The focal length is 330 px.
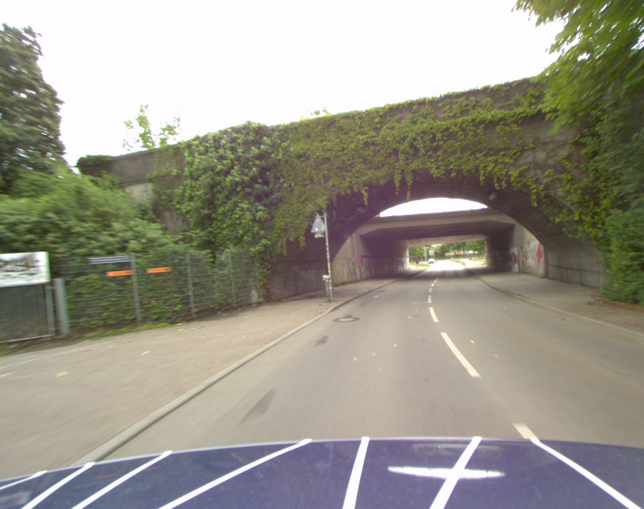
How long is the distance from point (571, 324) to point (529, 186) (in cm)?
590

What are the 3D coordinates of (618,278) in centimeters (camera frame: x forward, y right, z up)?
(857, 874, -67)

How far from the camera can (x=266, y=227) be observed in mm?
15442

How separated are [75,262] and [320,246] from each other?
11207 mm

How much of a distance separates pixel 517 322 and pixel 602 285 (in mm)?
6221

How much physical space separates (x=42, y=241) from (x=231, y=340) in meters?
6.88

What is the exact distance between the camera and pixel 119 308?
418 inches

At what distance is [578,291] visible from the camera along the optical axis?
41.4ft

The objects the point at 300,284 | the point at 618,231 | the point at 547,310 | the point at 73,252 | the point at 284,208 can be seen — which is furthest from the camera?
the point at 300,284

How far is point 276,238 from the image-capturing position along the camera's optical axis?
612 inches

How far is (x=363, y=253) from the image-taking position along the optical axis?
1285 inches

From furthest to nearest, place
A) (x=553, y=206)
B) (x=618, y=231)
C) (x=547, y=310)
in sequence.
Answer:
(x=553, y=206) → (x=547, y=310) → (x=618, y=231)

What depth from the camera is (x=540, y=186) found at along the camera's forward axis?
11.4 m

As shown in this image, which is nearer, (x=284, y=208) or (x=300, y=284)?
(x=284, y=208)

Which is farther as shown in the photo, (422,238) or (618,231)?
(422,238)

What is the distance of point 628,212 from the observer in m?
9.99

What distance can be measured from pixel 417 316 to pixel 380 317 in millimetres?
1216

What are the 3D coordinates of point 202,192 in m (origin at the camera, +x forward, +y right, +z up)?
(15.59, -5.09, 2.68)

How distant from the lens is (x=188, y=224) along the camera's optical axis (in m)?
16.9

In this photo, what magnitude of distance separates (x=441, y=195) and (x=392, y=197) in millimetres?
3184

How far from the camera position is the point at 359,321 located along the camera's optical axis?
32.9 ft

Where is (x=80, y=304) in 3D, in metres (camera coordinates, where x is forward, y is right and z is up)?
(10.51, -6.83, -1.49)

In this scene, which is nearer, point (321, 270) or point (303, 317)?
point (303, 317)
